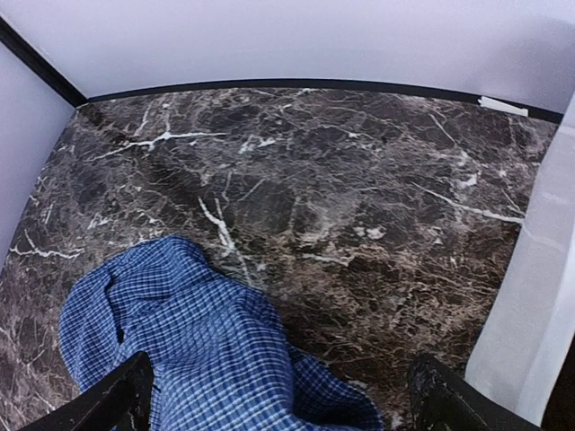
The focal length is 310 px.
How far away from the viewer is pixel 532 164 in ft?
0.77

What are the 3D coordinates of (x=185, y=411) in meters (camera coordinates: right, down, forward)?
(-0.054, 0.112, 0.146)

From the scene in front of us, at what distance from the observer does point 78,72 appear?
0.50 metres

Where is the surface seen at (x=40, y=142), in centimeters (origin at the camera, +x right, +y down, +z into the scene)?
(-53.9, -16.7, 53.7)

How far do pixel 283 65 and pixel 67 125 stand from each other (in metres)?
0.50

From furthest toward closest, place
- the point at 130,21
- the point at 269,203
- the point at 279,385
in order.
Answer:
the point at 130,21, the point at 269,203, the point at 279,385

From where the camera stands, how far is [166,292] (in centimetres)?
29.8

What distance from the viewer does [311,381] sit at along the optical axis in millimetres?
176

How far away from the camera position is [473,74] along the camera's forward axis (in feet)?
0.92

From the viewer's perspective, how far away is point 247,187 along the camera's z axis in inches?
12.79

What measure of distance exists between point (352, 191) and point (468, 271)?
13.1 centimetres

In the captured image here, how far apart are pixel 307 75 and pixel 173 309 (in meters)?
0.33

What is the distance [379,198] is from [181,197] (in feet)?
0.73

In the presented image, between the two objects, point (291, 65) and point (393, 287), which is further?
point (291, 65)

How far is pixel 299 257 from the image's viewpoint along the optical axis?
0.910 feet

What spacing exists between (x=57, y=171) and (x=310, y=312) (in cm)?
53.3

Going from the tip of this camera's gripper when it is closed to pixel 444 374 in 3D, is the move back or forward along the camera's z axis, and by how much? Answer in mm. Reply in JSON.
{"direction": "back", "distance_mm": 21}

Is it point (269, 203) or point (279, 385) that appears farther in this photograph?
point (269, 203)

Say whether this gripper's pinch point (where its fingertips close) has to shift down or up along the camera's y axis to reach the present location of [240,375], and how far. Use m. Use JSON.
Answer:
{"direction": "down", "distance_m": 0.033}

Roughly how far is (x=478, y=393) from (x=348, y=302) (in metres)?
0.19

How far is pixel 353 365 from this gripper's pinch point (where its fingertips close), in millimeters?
161

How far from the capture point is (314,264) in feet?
0.89

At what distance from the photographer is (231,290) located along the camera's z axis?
23.2 cm

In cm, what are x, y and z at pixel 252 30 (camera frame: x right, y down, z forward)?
(-3.4, -23.0, 33.5)

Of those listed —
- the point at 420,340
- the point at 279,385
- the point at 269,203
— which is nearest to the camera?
the point at 279,385

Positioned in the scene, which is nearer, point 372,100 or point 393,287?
point 393,287

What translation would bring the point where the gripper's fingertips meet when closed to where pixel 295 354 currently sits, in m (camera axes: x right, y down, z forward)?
(0.010, 0.042, 0.102)
